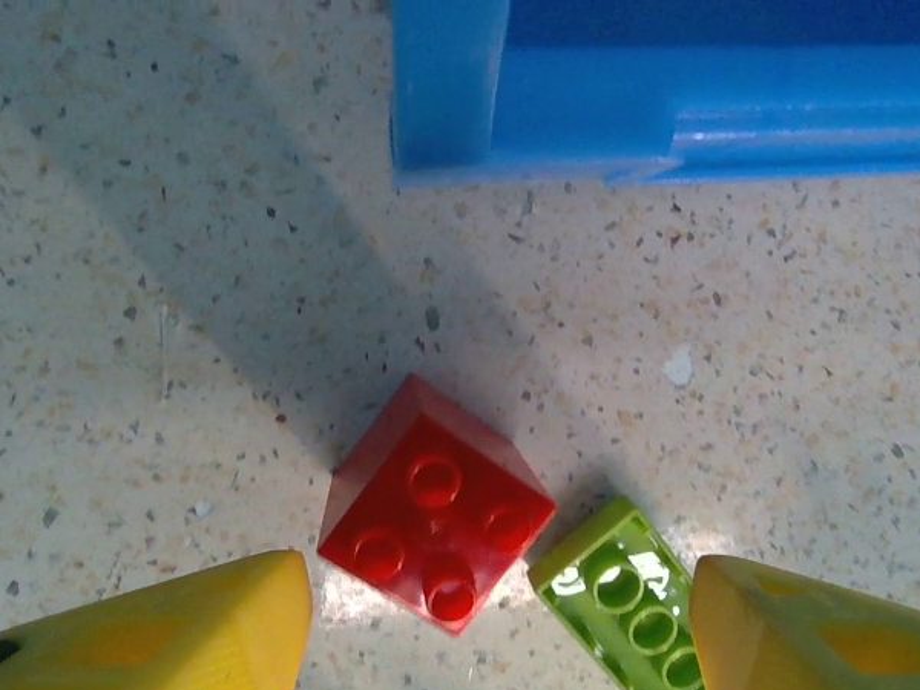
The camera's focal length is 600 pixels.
If x increases rightward in the image, is the image x of the red lego near x=437, y=522 minus the image x of the green lego near x=629, y=606 negative or positive? -> Negative
Moving rightward in the image from the red lego near x=437, y=522, is the gripper heading away from or toward the green lego near x=629, y=606? -> Toward
